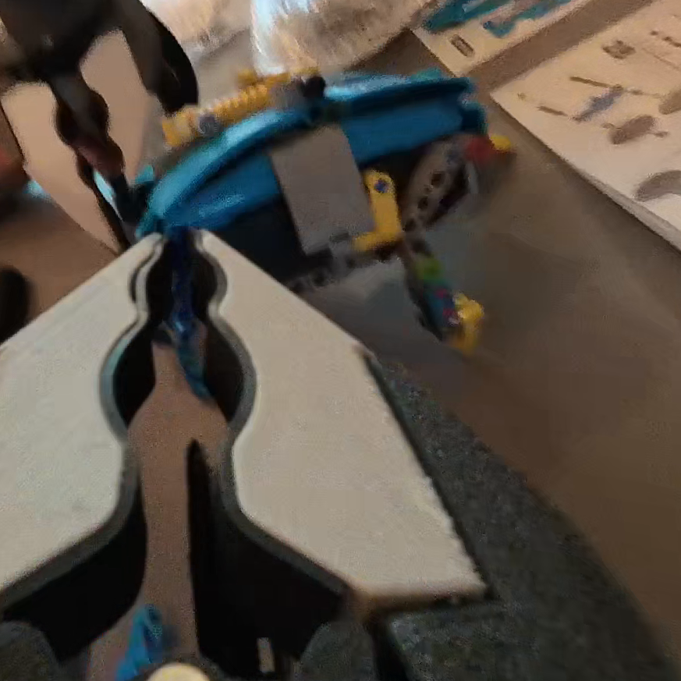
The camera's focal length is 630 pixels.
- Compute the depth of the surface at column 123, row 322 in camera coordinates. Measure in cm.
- 9.7 cm
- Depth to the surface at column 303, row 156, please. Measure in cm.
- 17.8 cm
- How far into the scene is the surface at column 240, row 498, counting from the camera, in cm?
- 7.4 cm
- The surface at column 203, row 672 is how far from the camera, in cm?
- 5.5 cm
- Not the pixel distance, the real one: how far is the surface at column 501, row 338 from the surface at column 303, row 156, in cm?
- 10.7 cm
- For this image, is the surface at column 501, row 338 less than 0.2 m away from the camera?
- no
